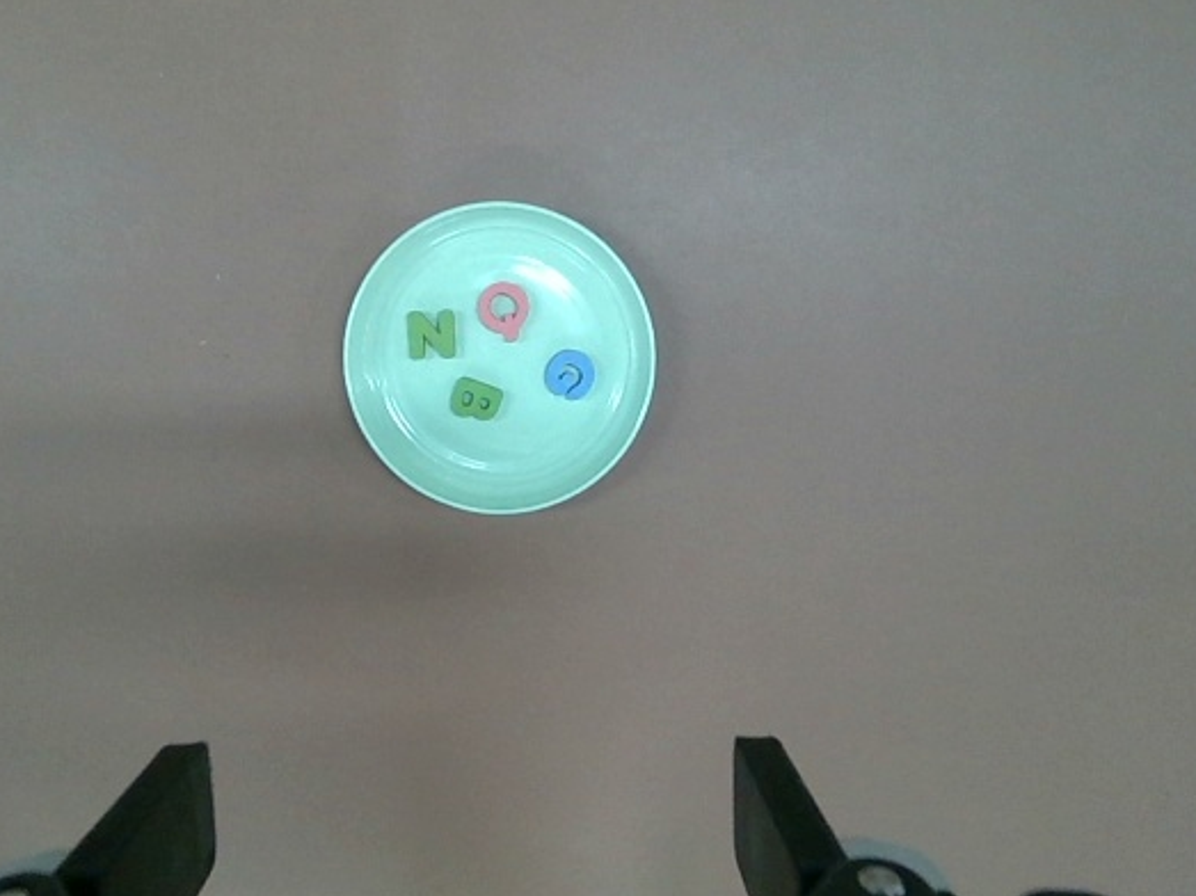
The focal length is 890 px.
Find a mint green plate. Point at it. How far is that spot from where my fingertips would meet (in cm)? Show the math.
Where the fingertips would meet: at (472, 755), depth ~ 16.4 cm
Mint green plate: at (497, 401), depth ~ 58.5 cm
Ahead = object depth - fingertip depth = 58.5 - 16.4 = 42.1 cm
Right of the fingertips ~ -1.1 cm
Down from the fingertips ~ -8.1 cm
Straight-line distance = sqrt(ahead**2 + right**2 + down**2) = sqrt(42.1**2 + (-1.1)**2 + (-8.1)**2) = 42.9 cm
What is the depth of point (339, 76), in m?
0.562
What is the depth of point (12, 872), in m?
0.656
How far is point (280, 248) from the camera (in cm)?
58.0
